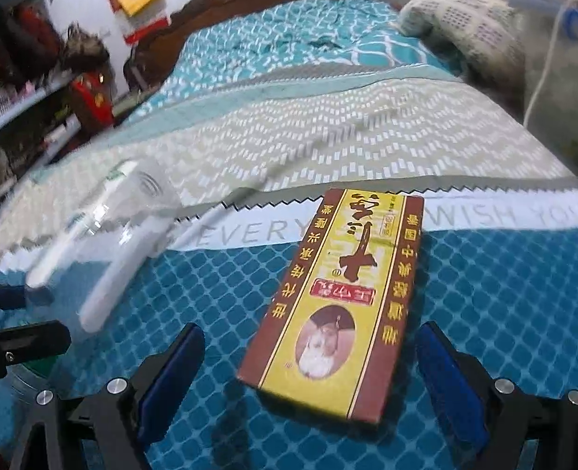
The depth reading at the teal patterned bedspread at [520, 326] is 104mm.
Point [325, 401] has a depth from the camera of 89mm.
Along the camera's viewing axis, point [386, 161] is 230mm out.
